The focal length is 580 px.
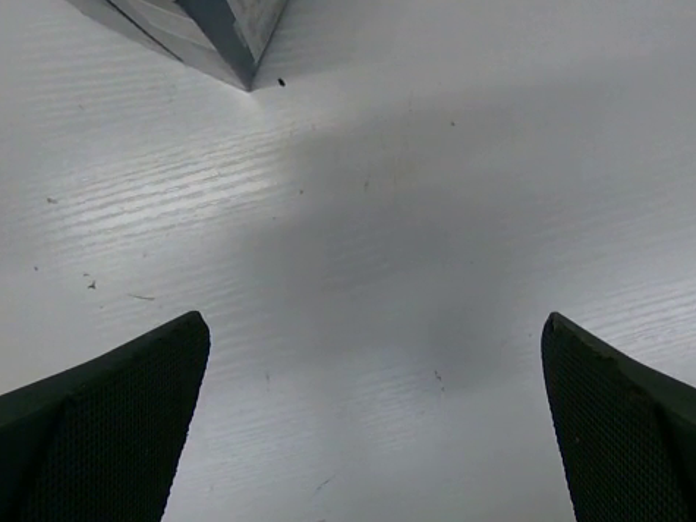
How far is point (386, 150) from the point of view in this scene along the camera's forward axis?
272 mm

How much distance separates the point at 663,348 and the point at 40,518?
0.987 ft

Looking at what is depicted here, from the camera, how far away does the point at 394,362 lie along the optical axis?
0.942 feet

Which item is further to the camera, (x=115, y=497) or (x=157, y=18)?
(x=157, y=18)

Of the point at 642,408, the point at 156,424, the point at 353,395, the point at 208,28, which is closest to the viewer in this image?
the point at 642,408

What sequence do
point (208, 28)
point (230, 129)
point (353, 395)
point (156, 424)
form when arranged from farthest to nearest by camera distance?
point (353, 395) → point (230, 129) → point (208, 28) → point (156, 424)

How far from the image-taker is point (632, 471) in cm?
9.2

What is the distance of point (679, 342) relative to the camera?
29.7 cm

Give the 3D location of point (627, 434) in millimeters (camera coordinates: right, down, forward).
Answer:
(47, 29, 94)

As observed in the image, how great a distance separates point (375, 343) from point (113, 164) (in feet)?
0.480

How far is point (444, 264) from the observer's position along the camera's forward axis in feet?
0.924

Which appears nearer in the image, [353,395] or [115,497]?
[115,497]

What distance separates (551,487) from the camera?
304mm

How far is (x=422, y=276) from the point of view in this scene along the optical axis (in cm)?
28.2

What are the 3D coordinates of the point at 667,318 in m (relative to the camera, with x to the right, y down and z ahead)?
(0.171, 0.031, 0.295)

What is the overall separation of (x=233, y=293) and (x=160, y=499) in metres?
0.154

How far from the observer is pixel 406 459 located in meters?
0.295

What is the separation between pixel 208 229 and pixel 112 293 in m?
0.053

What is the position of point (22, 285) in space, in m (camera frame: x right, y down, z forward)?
(-0.146, 0.011, 0.270)

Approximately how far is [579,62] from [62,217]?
0.829ft

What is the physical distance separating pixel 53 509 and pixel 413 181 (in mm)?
214

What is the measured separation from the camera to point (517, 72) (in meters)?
0.270

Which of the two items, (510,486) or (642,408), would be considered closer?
(642,408)
